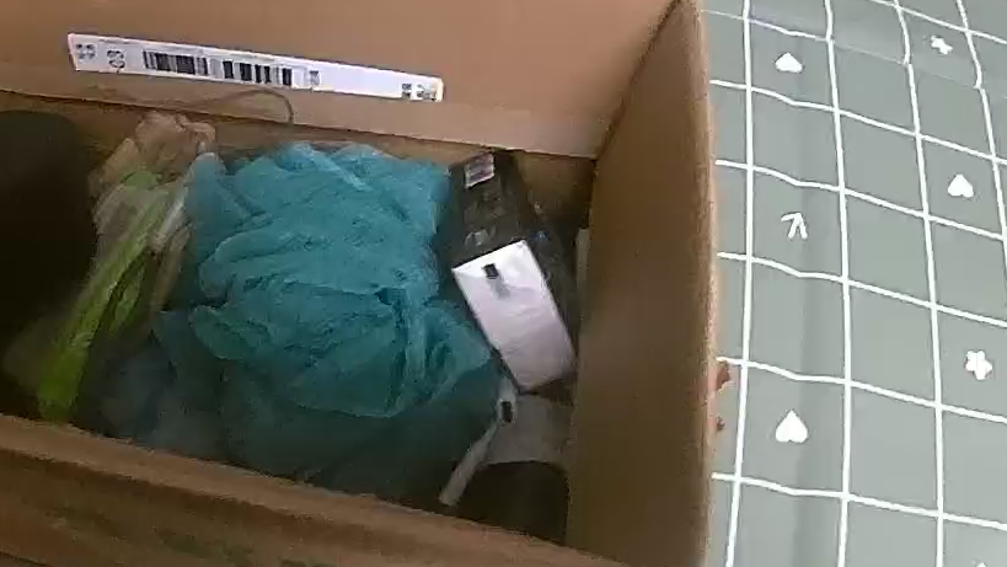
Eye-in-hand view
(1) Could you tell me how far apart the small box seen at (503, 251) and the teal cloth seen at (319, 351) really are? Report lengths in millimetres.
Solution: 61mm
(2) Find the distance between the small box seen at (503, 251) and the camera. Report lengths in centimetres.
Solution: 26.5cm
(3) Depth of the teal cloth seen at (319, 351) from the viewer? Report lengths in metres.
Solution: 0.266m
